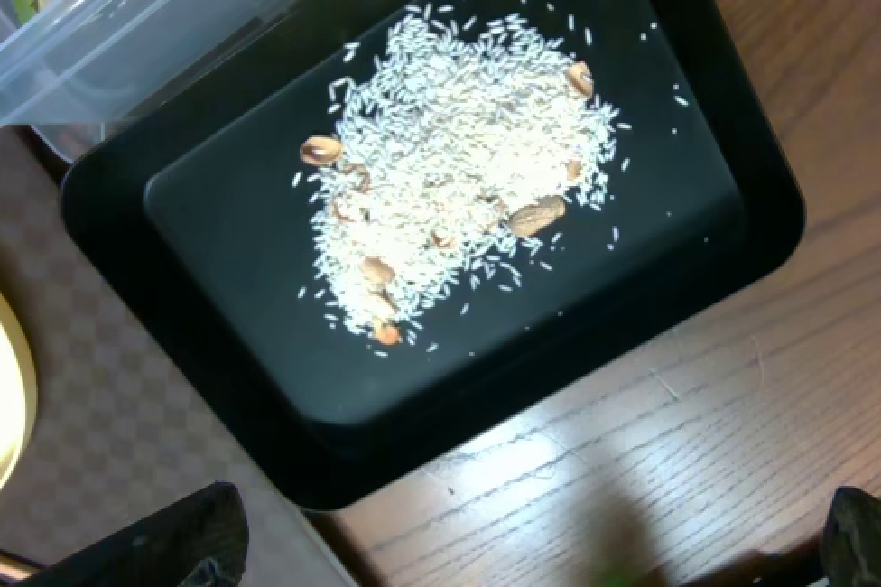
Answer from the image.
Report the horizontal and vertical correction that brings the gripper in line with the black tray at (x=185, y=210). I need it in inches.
6.5 to the left, then 0.2 up
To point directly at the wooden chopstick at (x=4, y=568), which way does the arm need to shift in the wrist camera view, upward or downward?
down
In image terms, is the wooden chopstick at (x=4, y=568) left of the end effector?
Yes
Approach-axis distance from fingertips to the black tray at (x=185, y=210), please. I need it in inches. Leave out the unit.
7.9
